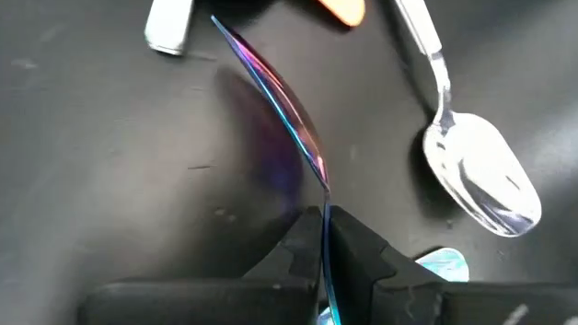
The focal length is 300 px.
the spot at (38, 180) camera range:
0.096 meters.
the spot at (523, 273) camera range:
0.136 meters.
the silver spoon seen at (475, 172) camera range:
0.118 meters.
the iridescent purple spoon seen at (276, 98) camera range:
0.104 meters.
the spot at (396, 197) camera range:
0.126 meters.
